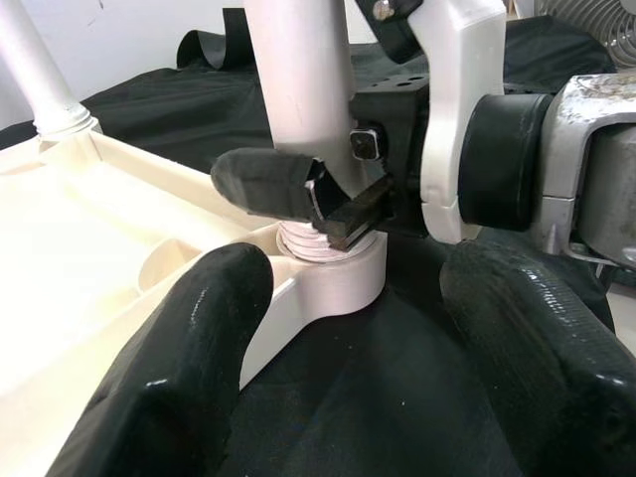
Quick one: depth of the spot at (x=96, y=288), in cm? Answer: 19.7
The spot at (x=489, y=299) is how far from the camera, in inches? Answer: 3.0
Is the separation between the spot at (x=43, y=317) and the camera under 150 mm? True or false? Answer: False.
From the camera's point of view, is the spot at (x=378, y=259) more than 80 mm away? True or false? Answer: True.
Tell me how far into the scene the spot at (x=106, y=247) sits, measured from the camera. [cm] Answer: 22.7
